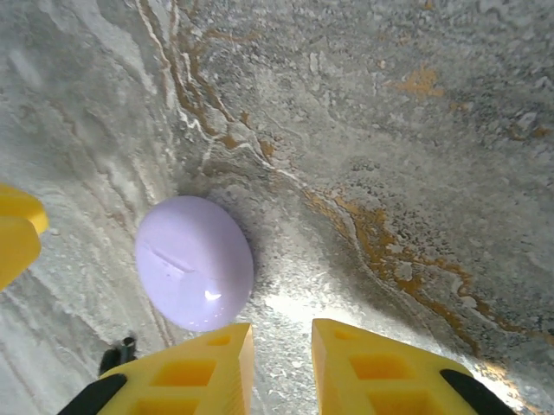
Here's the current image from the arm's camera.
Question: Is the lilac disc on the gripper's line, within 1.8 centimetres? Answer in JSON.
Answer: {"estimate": false}

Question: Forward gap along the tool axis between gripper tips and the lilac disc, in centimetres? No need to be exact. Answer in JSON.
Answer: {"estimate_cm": 2}

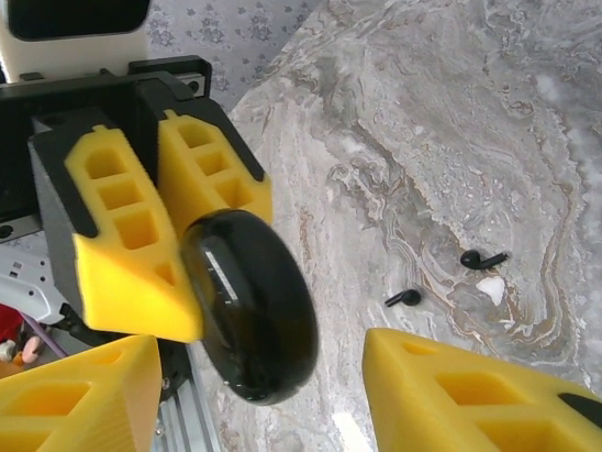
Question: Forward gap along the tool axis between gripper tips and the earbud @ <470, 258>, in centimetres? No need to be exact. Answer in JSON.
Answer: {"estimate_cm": 20}

